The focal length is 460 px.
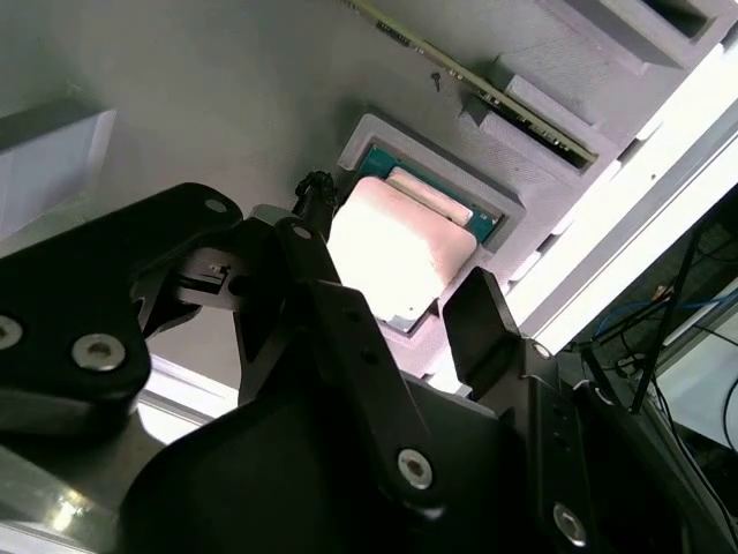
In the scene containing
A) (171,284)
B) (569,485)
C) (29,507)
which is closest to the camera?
(29,507)

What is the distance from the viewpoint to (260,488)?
61mm

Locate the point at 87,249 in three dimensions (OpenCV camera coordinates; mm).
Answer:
(-49, -4, 79)

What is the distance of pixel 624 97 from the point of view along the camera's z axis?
5.19 inches

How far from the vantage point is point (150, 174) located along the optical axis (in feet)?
0.495

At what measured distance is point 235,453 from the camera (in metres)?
0.064

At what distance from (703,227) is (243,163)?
119.9cm

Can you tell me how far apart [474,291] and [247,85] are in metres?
0.093

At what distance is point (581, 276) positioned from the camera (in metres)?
0.173

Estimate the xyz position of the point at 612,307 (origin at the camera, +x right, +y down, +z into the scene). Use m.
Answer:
(0.633, 0.088, 1.171)

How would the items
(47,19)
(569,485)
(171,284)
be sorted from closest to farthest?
(569,485) → (171,284) → (47,19)

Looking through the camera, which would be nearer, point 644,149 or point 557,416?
point 557,416

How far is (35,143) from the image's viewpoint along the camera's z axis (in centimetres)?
11.4

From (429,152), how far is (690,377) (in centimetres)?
129.9

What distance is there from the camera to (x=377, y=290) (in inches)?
6.05

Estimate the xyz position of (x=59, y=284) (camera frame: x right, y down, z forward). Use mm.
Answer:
(-48, 2, 70)

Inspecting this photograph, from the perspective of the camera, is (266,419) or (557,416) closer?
(266,419)

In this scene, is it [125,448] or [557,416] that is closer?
[125,448]

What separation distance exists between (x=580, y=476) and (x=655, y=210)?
11.6 centimetres

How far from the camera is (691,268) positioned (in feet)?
3.597

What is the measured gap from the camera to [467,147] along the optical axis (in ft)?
0.462

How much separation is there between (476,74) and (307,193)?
0.060m
